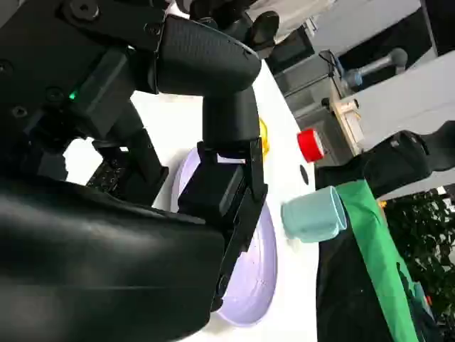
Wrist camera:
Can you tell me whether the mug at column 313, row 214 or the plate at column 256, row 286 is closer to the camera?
The plate
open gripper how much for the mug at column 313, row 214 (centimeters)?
Roughly 11.3 centimeters
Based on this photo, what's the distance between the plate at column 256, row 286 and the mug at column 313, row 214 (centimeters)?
Roughly 18.4 centimeters
